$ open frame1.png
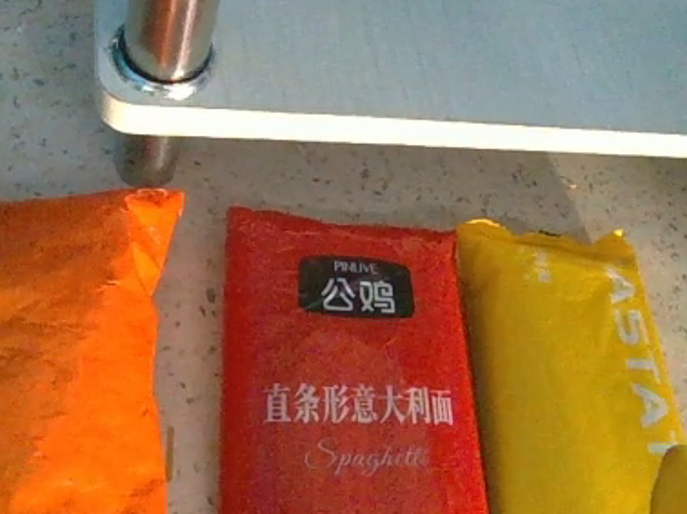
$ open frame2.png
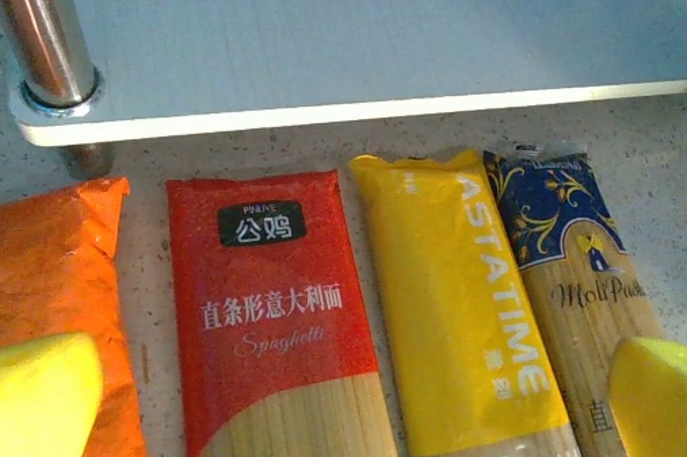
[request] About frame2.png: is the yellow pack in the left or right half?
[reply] Right.
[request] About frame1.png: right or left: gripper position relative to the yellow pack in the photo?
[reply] Left.
